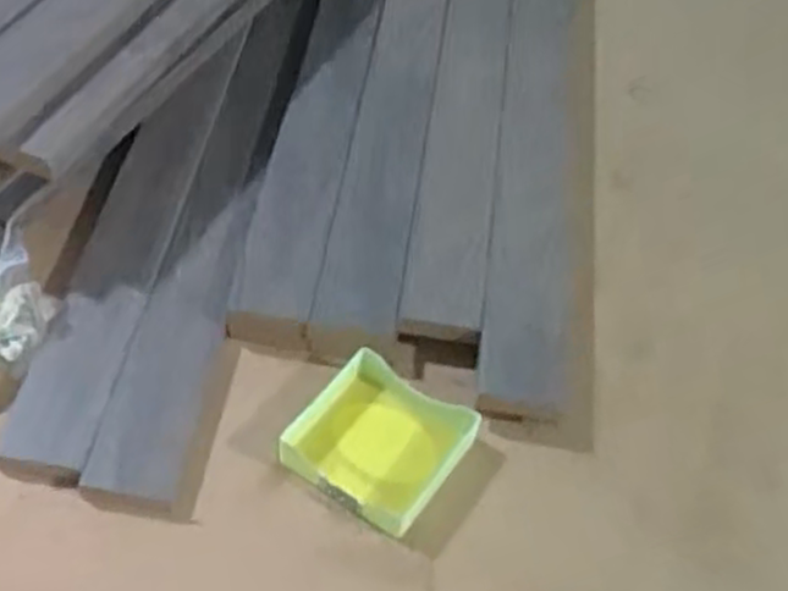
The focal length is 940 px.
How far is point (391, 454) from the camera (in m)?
0.414
